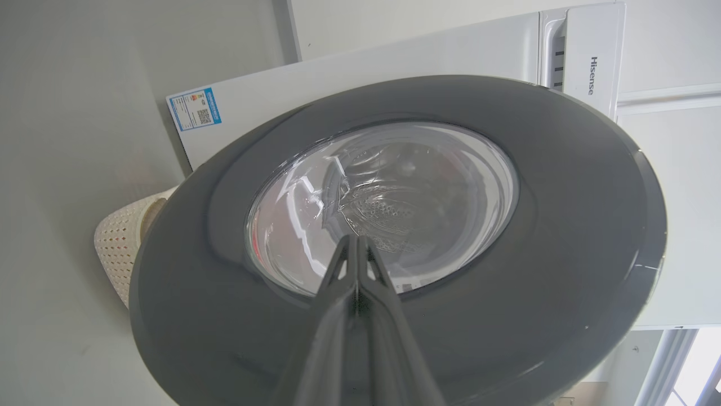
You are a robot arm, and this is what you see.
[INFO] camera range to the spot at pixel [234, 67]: 82.0 centimeters
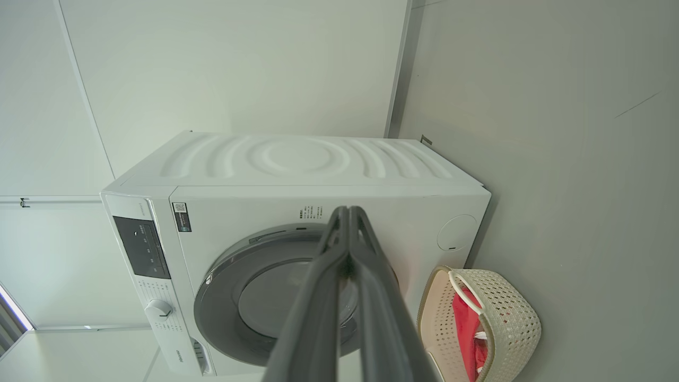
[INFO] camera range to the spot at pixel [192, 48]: 77.9 centimeters
